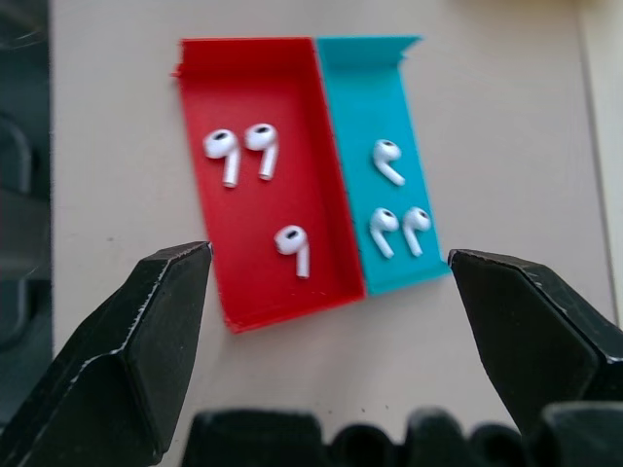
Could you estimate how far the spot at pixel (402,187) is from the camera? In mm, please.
251 mm
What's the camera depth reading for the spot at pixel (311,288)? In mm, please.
225 mm
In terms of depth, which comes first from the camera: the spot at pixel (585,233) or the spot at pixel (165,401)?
The spot at pixel (165,401)
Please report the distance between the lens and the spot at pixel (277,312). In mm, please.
210 mm
